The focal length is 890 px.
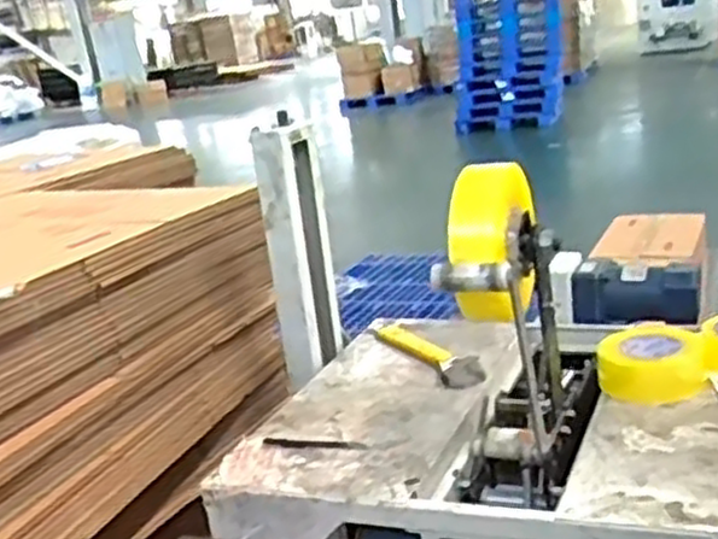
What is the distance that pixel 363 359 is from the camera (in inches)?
53.58

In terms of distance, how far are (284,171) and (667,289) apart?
60.5 centimetres

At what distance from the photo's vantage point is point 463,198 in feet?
3.077

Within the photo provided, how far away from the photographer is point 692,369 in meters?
1.120

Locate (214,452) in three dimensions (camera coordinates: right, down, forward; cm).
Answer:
(-22.2, 28.4, 138.4)

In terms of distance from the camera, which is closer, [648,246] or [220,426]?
[220,426]

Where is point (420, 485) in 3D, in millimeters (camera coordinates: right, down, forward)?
(69, 244, 986)

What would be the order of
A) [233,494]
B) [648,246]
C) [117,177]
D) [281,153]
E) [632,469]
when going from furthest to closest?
[648,246]
[117,177]
[281,153]
[233,494]
[632,469]

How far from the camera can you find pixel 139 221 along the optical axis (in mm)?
1315

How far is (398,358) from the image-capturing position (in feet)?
4.410

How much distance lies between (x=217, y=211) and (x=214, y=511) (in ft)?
1.658

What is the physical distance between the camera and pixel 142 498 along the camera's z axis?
123.8 cm

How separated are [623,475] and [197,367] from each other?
2.205 ft

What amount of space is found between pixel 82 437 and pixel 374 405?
0.367m

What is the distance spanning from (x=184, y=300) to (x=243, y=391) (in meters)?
0.196

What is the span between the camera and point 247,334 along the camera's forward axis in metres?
1.459

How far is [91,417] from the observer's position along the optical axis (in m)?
1.143

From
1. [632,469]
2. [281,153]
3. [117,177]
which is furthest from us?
[117,177]

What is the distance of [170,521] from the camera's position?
131.3 centimetres

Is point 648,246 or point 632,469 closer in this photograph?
point 632,469

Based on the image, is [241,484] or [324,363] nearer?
[241,484]

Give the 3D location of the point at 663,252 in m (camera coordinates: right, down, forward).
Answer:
(0.853, -0.049, 2.436)

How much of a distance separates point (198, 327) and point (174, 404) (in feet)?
0.412
